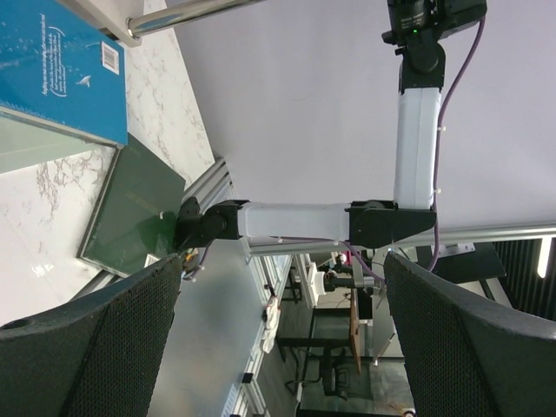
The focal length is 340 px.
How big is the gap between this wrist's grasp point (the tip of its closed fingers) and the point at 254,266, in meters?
0.925

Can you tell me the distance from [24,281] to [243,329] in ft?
2.057

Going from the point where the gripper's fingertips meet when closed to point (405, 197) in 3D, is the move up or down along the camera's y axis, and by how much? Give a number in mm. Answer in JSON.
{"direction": "up", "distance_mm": 37}

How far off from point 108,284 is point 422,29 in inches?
22.56

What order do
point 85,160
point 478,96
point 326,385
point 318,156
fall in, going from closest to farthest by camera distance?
1. point 85,160
2. point 478,96
3. point 318,156
4. point 326,385

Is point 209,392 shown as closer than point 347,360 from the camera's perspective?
Yes

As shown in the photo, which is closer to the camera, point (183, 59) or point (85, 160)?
point (85, 160)

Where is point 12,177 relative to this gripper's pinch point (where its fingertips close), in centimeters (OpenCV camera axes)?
(-30.3, -5.5, 22.9)

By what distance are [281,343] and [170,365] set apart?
3309 mm

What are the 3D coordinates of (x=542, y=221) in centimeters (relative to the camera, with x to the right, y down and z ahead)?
(63.5, 3.0, 82.3)

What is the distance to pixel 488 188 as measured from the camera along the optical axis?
80.9 centimetres

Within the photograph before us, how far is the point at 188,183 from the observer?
0.735 m

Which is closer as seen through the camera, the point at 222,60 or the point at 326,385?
the point at 222,60

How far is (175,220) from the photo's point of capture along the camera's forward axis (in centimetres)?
63.2

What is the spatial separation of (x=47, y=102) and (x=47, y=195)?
0.113 metres

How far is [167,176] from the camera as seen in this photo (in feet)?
2.034

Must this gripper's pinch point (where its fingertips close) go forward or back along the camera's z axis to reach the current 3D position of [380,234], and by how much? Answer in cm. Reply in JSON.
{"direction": "forward", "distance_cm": 36.8}

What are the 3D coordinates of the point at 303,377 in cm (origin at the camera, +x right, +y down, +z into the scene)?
(24.6, 204.6, 412.2)

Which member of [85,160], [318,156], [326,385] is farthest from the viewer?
[326,385]

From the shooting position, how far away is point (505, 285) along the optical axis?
4281mm

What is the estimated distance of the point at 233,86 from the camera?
0.817 meters

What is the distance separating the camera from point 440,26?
46.5cm

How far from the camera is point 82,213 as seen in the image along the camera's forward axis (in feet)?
1.519

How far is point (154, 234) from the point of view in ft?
1.872

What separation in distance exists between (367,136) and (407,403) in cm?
418.5

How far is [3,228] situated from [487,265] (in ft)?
3.322

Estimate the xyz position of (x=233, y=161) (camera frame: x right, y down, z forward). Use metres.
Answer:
(-0.136, -0.132, 0.921)
